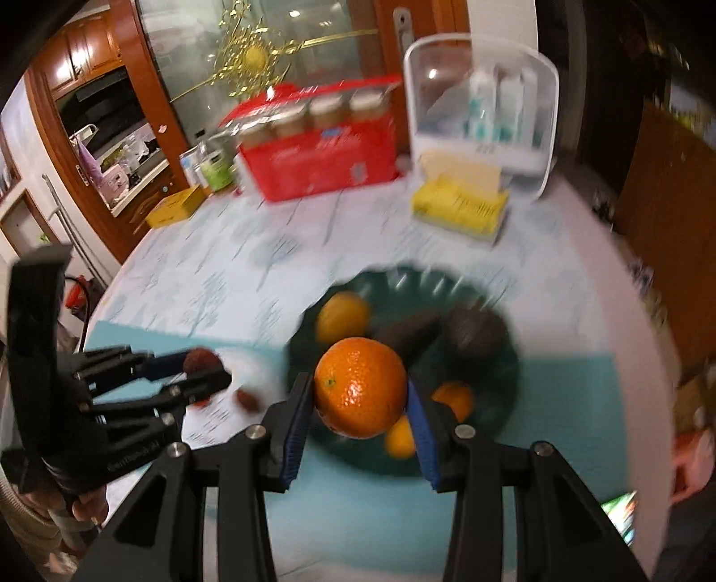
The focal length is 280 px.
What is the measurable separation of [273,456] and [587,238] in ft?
1.704

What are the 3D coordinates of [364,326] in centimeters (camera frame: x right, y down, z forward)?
(0.6, 1.9, 27.2)

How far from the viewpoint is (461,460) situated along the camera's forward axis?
69 millimetres

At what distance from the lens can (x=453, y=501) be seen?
7.36 inches

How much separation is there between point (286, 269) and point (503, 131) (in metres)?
0.419

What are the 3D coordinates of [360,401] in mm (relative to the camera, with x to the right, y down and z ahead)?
(1, 36, 102)

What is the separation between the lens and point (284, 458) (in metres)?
0.069

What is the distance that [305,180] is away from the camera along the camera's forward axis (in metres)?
0.475

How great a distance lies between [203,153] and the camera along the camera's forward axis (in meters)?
0.530

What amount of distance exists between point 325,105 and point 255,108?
125 millimetres

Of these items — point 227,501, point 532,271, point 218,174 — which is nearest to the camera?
point 227,501

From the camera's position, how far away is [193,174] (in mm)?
607

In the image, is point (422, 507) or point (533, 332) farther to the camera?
point (533, 332)

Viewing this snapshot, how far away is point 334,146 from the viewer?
0.414 metres

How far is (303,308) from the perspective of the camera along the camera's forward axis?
0.344 m

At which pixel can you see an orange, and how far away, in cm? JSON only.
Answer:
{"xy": [360, 387], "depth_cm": 10.3}

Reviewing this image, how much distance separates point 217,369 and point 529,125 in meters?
0.518

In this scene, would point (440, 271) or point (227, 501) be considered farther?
point (440, 271)
